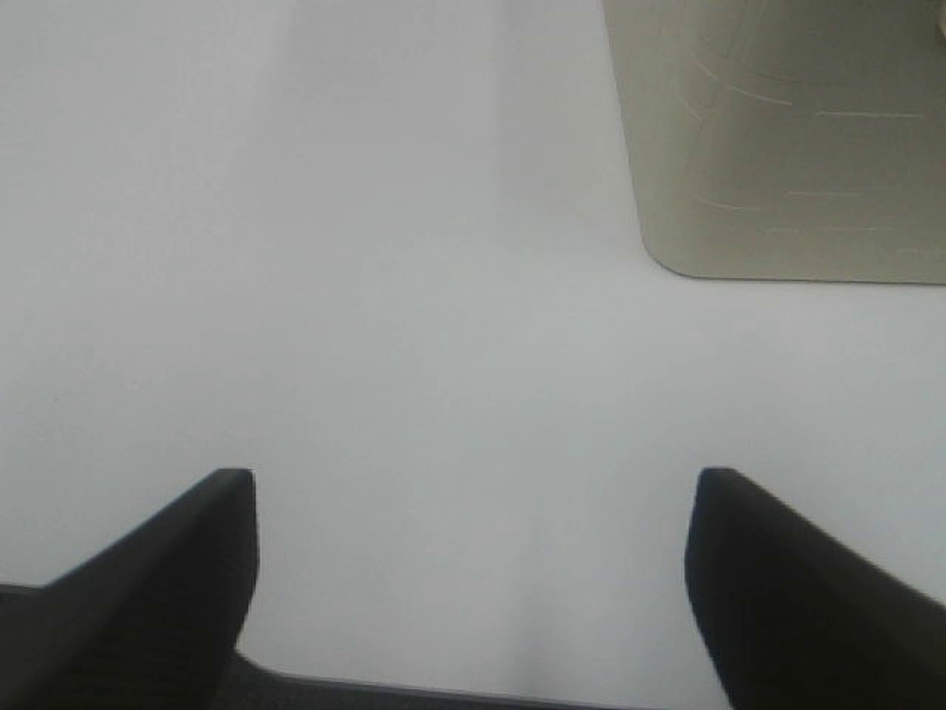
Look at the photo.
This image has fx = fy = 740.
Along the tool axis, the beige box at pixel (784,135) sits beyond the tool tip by 0.240 m.
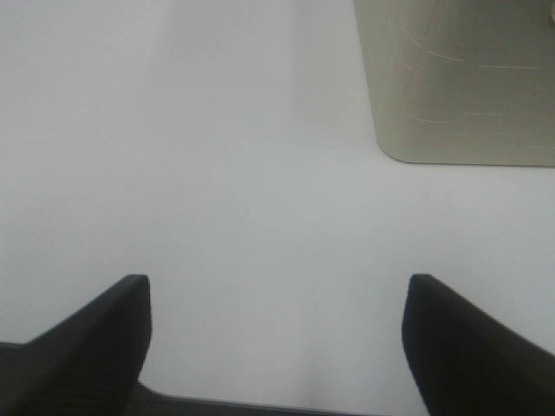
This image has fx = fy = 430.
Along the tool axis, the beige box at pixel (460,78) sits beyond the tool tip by 0.239 m.
